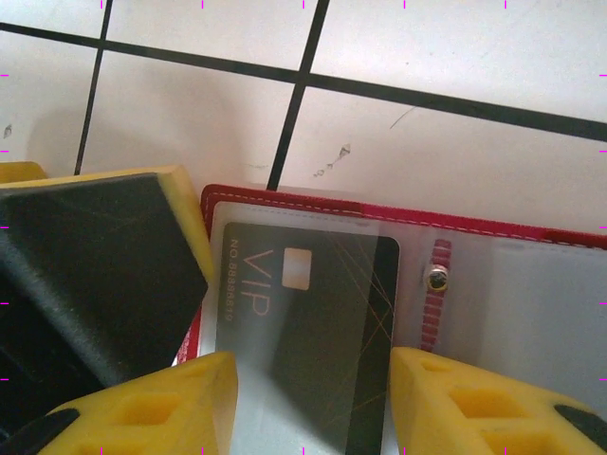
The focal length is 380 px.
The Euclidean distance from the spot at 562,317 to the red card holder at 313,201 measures 0.07 m.
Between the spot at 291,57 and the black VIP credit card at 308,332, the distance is 0.08 m.
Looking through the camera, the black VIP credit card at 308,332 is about 0.11 m away.
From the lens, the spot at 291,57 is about 0.12 m away.
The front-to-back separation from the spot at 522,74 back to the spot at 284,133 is 0.03 m.
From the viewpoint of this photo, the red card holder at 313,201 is 0.11 m away.
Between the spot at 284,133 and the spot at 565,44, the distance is 0.07 m.
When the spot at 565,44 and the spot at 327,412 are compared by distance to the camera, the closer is the spot at 565,44.
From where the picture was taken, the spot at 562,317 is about 0.08 m away.
